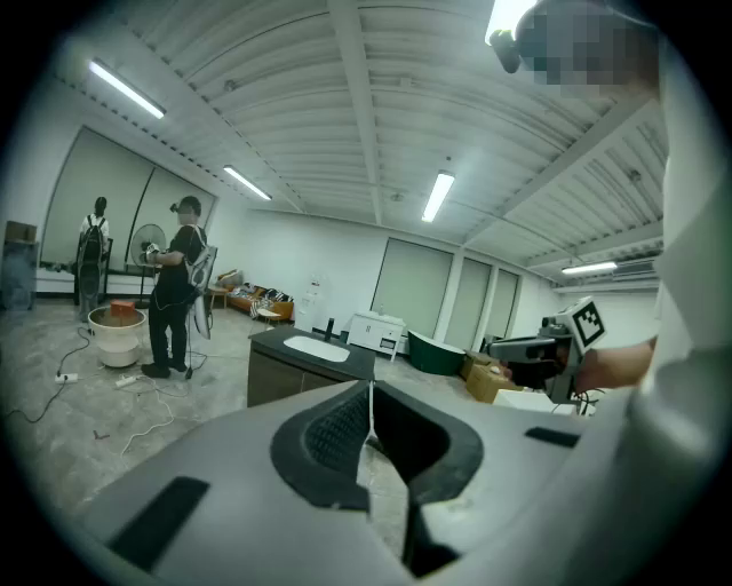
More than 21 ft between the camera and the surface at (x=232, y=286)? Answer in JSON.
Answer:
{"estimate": false}
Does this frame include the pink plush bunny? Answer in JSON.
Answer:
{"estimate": false}
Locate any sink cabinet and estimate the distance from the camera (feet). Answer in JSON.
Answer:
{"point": [300, 367], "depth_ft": 3.0}
